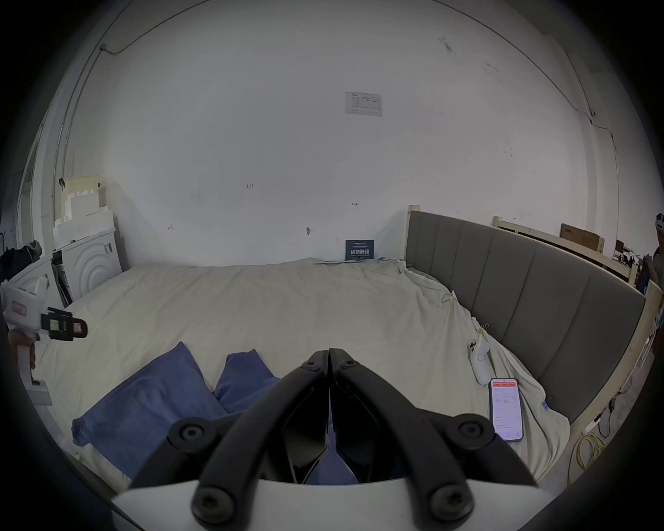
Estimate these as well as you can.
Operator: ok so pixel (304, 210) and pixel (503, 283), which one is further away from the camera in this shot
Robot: Pixel (304, 210).
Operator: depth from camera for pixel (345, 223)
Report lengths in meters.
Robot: 1.129 meters.
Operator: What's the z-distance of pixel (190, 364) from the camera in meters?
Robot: 0.363 meters.
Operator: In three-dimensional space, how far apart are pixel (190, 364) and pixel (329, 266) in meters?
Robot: 0.806 meters.
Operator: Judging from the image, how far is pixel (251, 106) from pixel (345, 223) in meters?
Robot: 0.935 meters.
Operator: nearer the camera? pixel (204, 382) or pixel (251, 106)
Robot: Pixel (204, 382).
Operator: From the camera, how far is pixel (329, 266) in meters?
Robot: 1.056 meters.
